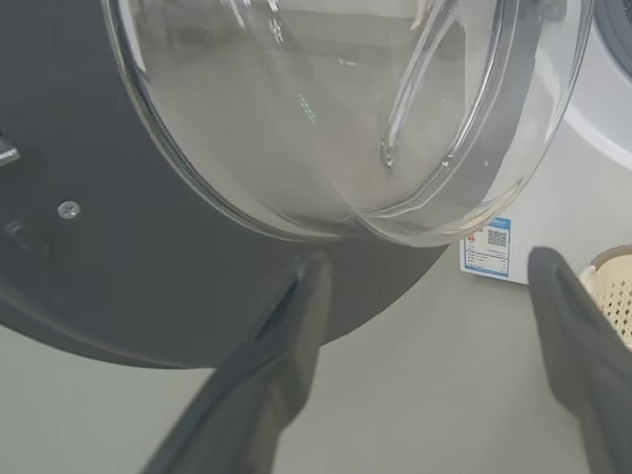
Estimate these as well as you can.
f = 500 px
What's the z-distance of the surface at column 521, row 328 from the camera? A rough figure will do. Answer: Looks like 63 cm.
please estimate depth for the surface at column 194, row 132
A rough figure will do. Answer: It's roughly 22 cm from the lens.
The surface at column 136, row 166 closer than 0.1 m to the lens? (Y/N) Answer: N
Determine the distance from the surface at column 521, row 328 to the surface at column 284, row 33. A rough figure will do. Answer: Close to 55 cm.
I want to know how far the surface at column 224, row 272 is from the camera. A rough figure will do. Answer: About 27 cm from the camera.
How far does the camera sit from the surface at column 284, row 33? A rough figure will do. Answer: Approximately 20 cm.
